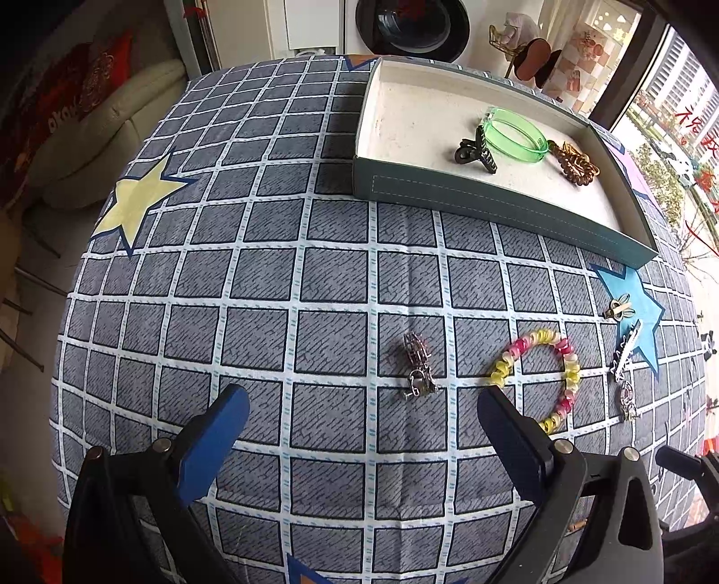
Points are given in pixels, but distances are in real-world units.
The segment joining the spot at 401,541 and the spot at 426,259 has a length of 16 cm.
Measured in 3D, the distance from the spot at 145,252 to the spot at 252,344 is 12 cm.
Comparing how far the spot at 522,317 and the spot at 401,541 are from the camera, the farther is the spot at 522,317.
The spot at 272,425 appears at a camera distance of 13 cm.
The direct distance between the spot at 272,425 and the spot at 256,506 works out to 5 cm.
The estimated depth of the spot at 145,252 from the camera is 16 cm.
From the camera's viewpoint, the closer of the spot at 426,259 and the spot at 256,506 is the spot at 256,506.
